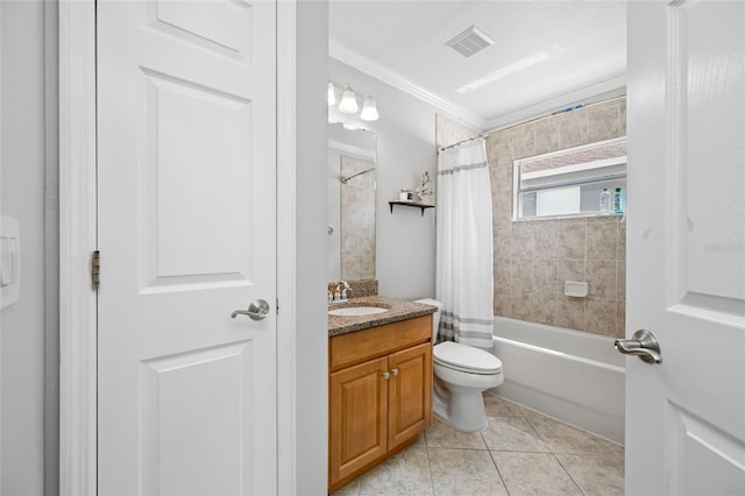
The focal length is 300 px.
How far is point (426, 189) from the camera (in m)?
2.585
